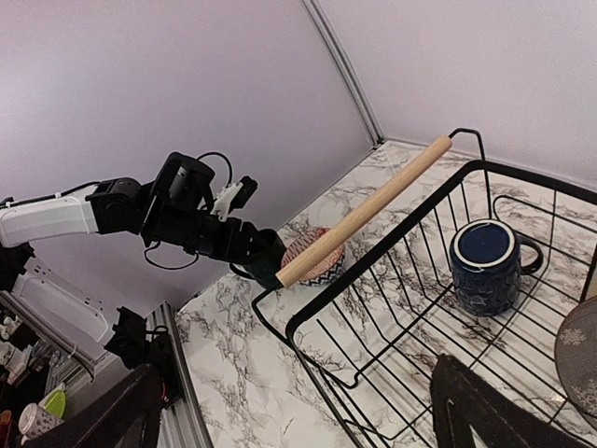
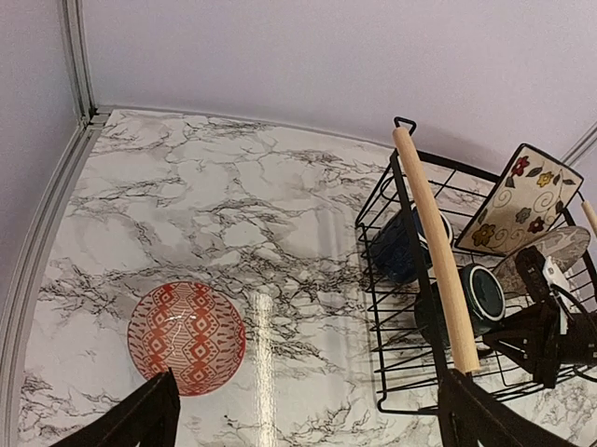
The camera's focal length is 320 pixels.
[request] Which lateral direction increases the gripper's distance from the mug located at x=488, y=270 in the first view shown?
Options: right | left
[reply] left
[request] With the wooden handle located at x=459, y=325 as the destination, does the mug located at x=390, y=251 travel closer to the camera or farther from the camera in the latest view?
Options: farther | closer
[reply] closer
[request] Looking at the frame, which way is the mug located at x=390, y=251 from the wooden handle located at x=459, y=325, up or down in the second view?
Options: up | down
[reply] up
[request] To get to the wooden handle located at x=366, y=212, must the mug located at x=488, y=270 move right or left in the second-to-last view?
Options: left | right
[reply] left
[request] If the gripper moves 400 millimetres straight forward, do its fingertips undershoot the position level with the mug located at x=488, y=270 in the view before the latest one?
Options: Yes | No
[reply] No
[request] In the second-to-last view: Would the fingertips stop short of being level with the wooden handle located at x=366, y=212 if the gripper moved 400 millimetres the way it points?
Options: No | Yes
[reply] No
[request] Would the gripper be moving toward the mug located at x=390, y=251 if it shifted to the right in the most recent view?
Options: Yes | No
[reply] Yes
